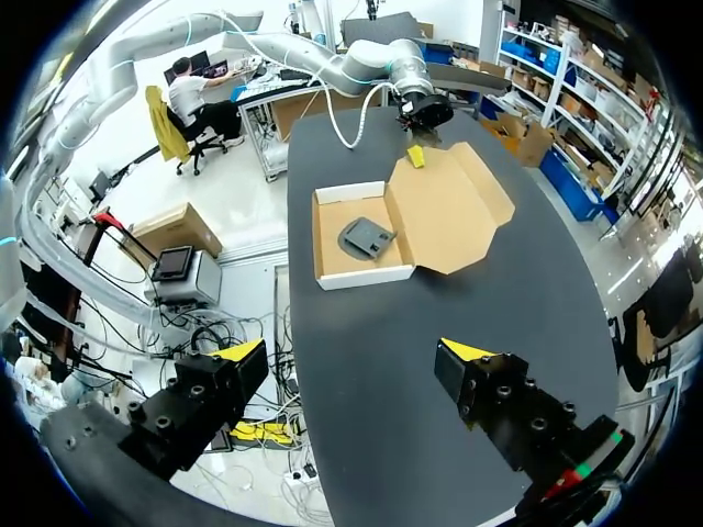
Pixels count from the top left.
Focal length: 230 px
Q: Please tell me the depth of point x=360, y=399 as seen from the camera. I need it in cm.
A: roughly 29.0 centimetres
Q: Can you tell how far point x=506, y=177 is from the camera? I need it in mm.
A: roughly 516 millimetres
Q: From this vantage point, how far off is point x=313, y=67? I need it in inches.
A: roughly 17.1 inches
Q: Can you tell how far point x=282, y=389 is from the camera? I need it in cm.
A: roughly 88.7 centimetres
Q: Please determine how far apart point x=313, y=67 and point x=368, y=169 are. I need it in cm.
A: roughly 32.9 centimetres
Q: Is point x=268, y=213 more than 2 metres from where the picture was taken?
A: no
